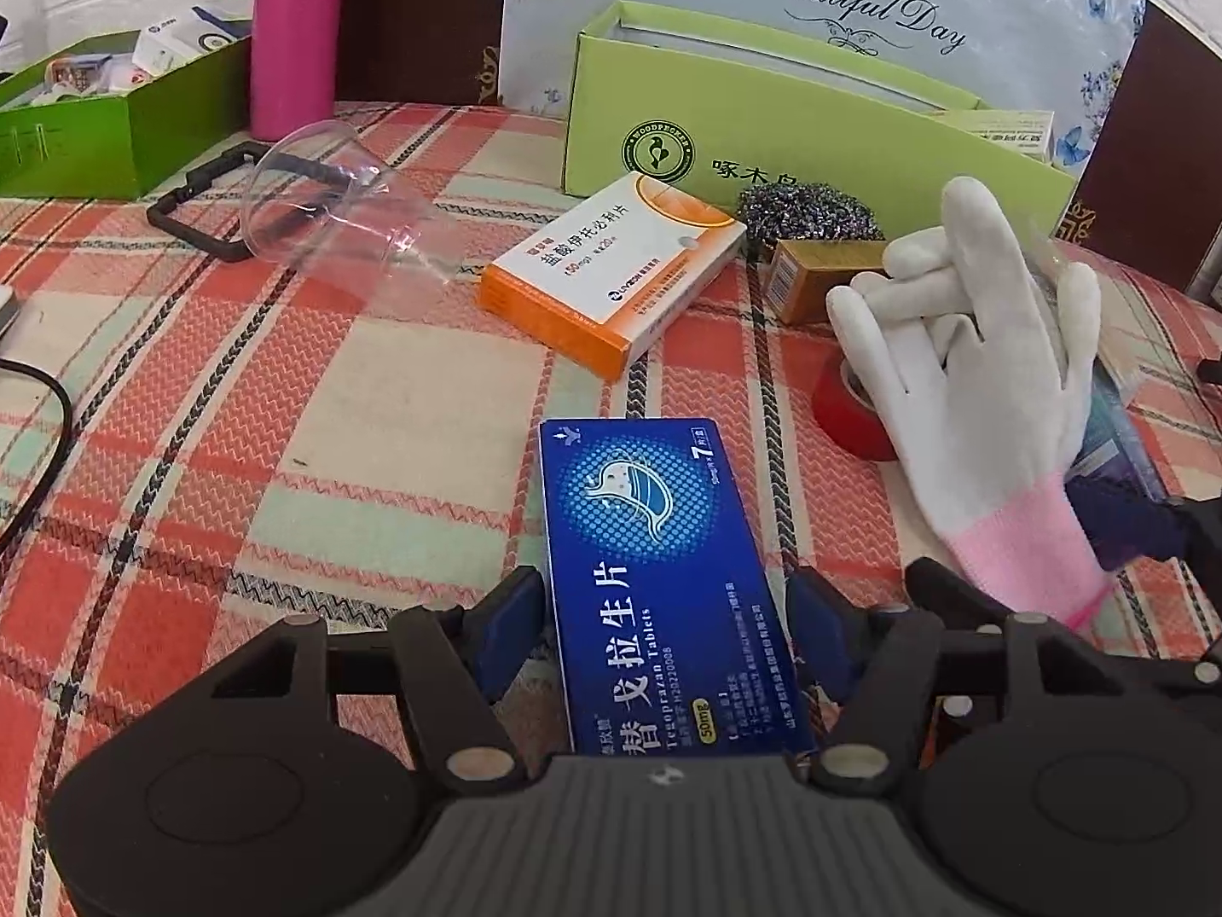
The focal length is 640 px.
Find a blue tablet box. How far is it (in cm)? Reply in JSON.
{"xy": [672, 646], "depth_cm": 13.8}
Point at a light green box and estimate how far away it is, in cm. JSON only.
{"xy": [715, 107], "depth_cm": 27.7}
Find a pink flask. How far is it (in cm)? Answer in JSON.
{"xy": [283, 10], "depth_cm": 28.7}
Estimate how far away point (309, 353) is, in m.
0.207
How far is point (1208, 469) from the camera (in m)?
0.280
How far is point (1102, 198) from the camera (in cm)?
44.4
